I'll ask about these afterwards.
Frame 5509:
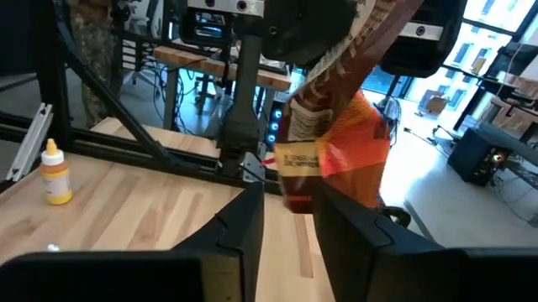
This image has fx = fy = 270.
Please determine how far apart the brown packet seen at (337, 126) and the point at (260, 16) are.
Estimated: 0.3 feet.

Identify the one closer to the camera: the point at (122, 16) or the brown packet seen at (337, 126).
The brown packet seen at (337, 126) is closest.

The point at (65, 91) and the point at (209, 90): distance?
Approximately 8.7 feet.

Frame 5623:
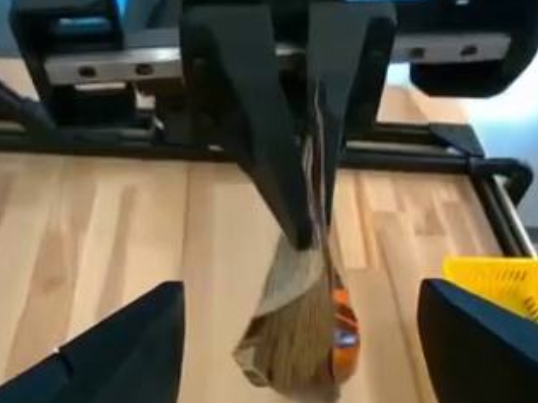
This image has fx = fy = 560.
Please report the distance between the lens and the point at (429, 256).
1.9 feet from the camera.

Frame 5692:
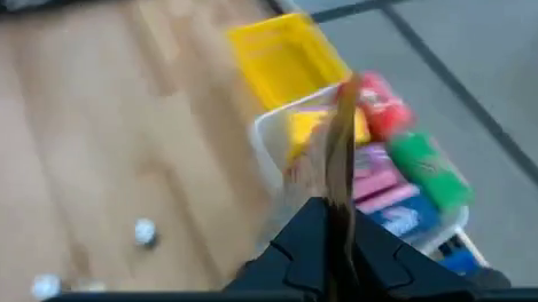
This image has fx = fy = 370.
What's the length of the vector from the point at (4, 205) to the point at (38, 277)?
Close to 0.3 feet.

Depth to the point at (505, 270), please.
It's roughly 4.1 feet from the lens.

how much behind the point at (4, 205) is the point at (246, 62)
Depth difference is 0.3 feet.

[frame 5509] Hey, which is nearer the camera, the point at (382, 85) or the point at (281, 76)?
Going with the point at (281, 76).

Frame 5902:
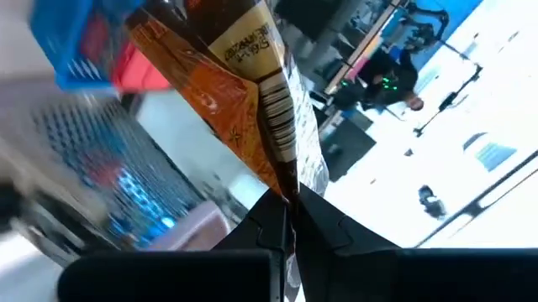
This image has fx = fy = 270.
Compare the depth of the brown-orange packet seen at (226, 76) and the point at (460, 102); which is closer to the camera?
The brown-orange packet seen at (226, 76) is nearer the lens.

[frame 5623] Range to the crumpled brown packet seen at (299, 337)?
Maybe 0.5 feet.

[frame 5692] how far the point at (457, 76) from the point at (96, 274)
Straight line: 5.8 feet.

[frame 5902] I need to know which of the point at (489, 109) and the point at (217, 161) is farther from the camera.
The point at (217, 161) is deeper.

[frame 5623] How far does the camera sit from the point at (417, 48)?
Its depth is about 0.7 feet.

